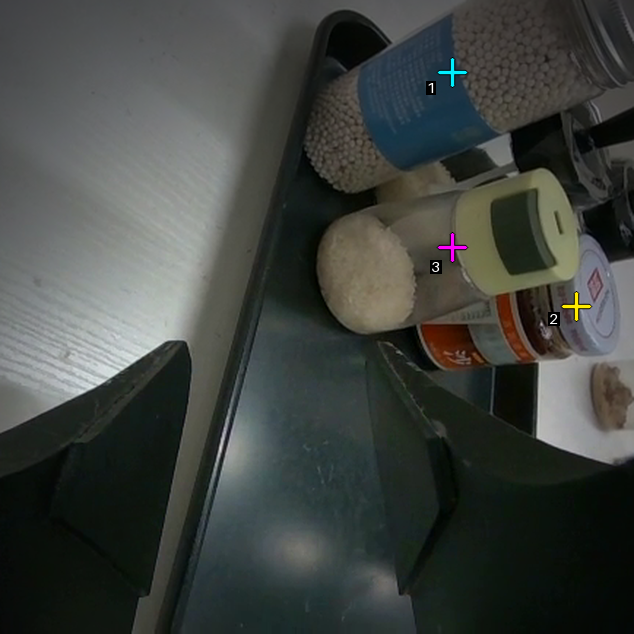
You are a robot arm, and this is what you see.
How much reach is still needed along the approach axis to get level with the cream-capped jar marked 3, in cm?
Still 8.0cm.
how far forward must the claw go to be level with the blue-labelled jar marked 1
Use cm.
About 13.2cm.
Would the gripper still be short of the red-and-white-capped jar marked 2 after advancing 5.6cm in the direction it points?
Yes
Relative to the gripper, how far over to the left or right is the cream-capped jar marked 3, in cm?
Best guess: 6.9cm to the right.
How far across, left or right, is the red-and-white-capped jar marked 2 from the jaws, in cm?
Close to 13.4cm to the right.
